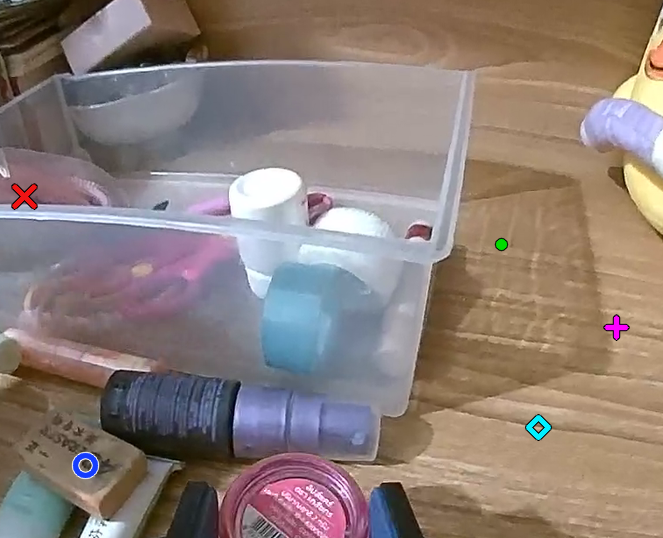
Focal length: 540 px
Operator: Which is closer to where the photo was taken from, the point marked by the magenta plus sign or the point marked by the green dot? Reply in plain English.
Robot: The nearer one is the point marked by the magenta plus sign.
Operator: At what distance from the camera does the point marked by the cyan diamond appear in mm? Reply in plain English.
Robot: That's 173 millimeters.
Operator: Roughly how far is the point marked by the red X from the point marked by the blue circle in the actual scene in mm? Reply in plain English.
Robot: Somewhere around 114 millimeters.
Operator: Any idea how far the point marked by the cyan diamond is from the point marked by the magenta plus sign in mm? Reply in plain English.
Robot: I get 72 millimeters.
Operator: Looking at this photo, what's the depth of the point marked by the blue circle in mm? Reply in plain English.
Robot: That's 140 millimeters.
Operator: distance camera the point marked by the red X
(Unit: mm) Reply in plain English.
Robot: 191 millimeters.
